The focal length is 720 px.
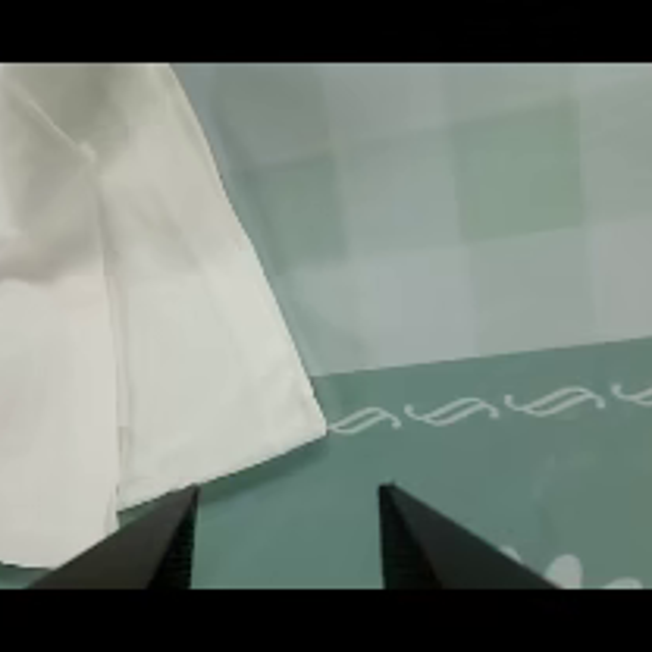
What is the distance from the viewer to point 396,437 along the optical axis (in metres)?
0.273

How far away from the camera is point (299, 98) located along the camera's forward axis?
0.261 m

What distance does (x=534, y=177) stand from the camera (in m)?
0.248

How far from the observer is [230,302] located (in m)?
0.281

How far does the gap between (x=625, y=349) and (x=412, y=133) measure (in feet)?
0.339

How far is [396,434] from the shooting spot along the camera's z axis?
0.273m

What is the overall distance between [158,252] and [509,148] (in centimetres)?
13.6

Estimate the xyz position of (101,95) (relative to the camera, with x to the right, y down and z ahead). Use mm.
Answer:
(-86, -88, 277)

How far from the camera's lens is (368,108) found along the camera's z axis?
0.841 ft

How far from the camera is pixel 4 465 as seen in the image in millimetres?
305

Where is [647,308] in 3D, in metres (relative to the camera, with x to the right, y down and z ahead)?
(0.106, -0.005, 0.246)

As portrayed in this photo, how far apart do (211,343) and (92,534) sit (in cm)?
9.9

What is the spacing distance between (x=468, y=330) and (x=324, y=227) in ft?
0.211

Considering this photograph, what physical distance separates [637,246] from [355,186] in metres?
0.096

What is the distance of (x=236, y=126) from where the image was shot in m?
0.268

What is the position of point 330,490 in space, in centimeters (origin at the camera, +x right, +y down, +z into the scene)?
(0.2, 6.5, 28.3)

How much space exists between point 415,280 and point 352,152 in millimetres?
51

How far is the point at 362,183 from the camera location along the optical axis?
261mm
